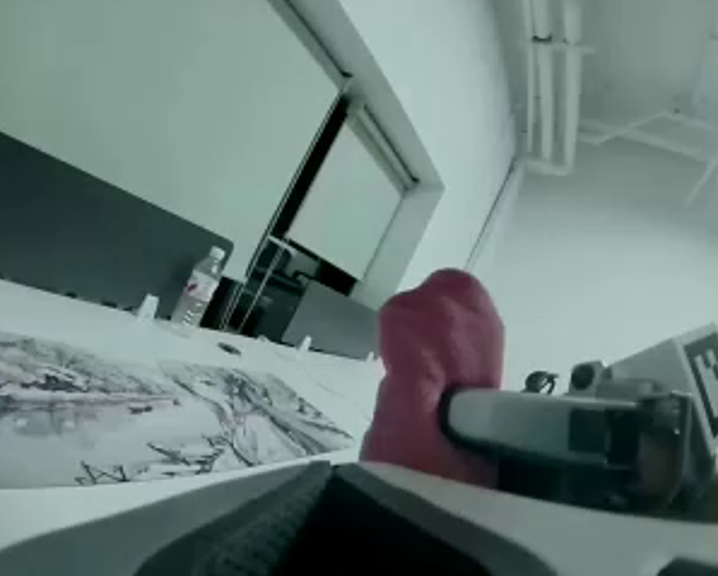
From the viewpoint of this photo, the surface at (408, 3) is 46 in away.
The photo places the surface at (8, 430) at a depth of 10 in.
As for the surface at (6, 220) and the surface at (309, 341), the farther away is the surface at (309, 341).
Depth comparison of the surface at (22, 439) and the surface at (509, 44): the farther is the surface at (509, 44).
From where the picture was taken, the surface at (208, 83) is about 34 in away.
The vector from the surface at (208, 83) to the surface at (22, 439) has a length of 37 in.
The surface at (8, 430) and the surface at (509, 44) sit about 110 in from each other.
The segment joining the surface at (309, 341) and the surface at (408, 3) has a length of 53 in.
